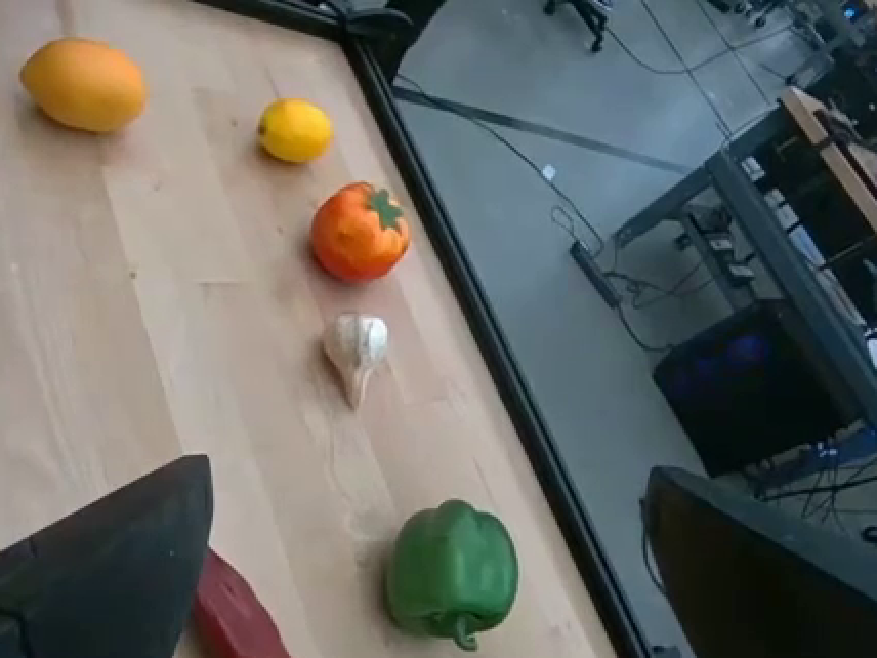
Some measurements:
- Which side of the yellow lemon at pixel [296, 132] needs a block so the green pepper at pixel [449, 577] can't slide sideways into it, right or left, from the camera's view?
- Right
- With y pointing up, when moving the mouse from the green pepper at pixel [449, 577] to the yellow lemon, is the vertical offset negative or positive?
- Positive
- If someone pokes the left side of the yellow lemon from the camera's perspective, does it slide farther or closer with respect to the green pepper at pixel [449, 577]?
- Closer
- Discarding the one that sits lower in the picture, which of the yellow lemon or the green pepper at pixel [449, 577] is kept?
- The yellow lemon
